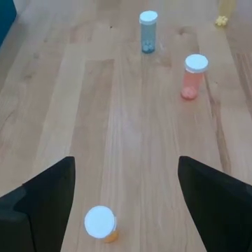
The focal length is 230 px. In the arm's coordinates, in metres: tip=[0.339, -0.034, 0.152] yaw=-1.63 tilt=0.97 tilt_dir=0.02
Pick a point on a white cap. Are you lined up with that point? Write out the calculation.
White cap: pixel (100, 223)
Spot straight below the gripper: (135, 232)
Error right in the image ≈ -0.028 m
Error up in the image ≈ -0.003 m
Image right, in the arm's axes = (cos(yaw), sin(yaw)) = (cos(-1.63), sin(-1.63)) = (-0.059, -0.998)
Image up, in the arm's axes = (-sin(yaw), cos(yaw)) = (0.998, -0.059)
Move = error right · image right + error up · image up = -0.028 · (-0.059, -0.998) + (-0.003) · (0.998, -0.059) = (-0.001, 0.028) m
Goal = tip + move = (0.339, -0.034) + (-0.001, 0.028) = (0.338, -0.006) m
Distance to move = √((-0.001)² + 0.028²) = 0.028 m
Lined up (within 0.02 m)? 0.028 ≥ 0.02, so no
